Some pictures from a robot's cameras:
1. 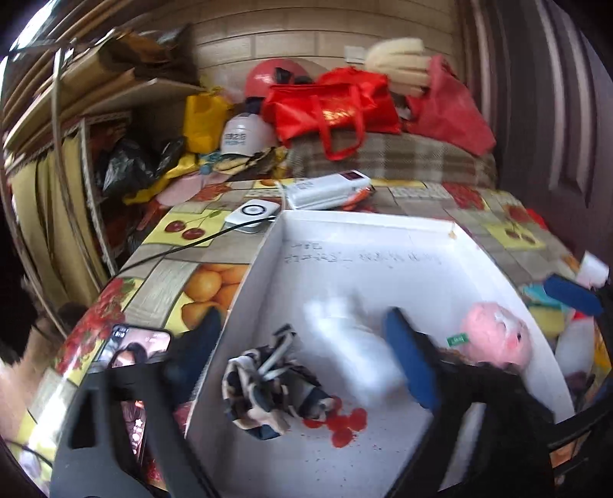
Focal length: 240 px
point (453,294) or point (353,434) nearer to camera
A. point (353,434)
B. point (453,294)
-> A
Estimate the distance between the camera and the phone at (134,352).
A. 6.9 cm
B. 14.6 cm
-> B
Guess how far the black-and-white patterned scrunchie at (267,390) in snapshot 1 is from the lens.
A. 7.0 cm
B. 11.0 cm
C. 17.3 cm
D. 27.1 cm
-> B
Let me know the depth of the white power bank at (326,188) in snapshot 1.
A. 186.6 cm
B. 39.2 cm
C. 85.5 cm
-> B
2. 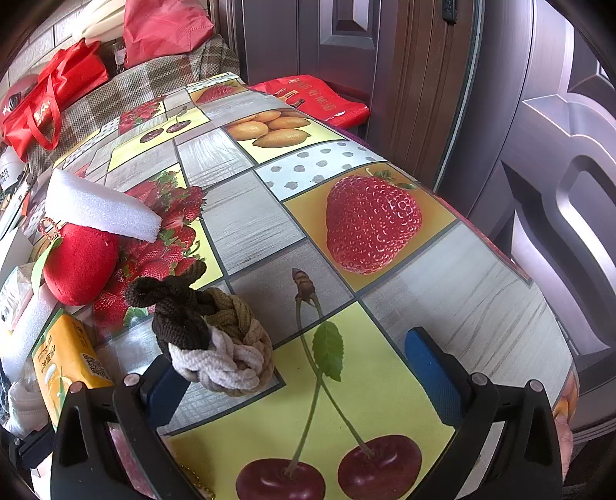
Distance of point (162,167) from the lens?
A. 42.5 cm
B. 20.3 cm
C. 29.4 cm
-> B
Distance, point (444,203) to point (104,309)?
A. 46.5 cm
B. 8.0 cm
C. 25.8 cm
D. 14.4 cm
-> C
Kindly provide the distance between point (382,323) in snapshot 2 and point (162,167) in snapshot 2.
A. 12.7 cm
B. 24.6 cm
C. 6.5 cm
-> B
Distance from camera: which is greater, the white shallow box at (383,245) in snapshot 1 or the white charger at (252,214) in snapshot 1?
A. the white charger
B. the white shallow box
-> A
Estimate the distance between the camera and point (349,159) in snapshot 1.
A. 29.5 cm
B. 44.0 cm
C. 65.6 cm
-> C
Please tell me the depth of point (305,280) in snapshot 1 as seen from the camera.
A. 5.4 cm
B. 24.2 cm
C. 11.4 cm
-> B
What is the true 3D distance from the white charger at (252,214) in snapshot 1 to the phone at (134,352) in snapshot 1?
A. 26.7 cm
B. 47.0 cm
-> A
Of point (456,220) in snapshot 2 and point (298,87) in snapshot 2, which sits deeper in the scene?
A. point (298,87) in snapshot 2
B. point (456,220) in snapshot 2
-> A
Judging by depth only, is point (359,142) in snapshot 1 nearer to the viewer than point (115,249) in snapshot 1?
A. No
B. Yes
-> B
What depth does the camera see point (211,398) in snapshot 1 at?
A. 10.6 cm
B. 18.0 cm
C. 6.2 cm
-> A
